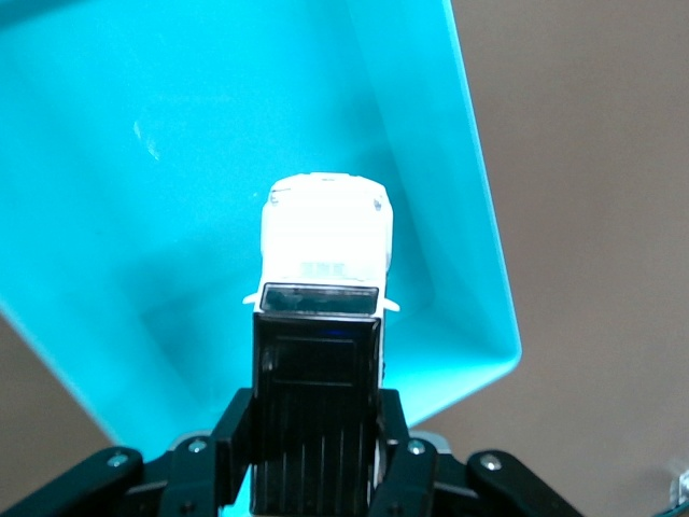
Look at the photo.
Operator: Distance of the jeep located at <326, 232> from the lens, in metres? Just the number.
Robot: 0.145
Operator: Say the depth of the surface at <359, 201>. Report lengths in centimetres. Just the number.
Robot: 14.9
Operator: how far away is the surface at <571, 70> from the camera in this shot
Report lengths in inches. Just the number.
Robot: 13.5
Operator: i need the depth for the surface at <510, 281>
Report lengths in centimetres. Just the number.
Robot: 39.6
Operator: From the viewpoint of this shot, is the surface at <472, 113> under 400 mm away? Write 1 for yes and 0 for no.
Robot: 1
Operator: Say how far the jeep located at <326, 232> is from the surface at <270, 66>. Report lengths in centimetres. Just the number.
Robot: 17.8
